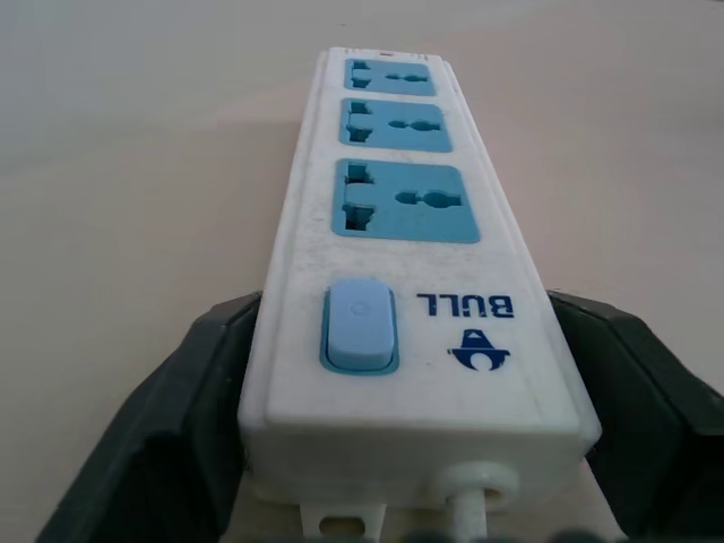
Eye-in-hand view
(1) Let me know the depth of the pale blue switch at pixel x=361, y=328. Answer in cm. Digits only.
Solution: 7.1
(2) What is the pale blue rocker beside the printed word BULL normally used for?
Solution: Turning the power on and off
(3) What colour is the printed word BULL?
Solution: Dark blue
(4) how wide would u say the pale blue switch at pixel x=361, y=328 is
Answer in cm. Digits only.
Solution: 1.2
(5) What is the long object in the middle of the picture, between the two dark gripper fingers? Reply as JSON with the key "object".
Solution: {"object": "power strip"}
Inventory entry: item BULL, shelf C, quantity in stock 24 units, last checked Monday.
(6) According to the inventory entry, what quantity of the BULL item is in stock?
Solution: 24 units
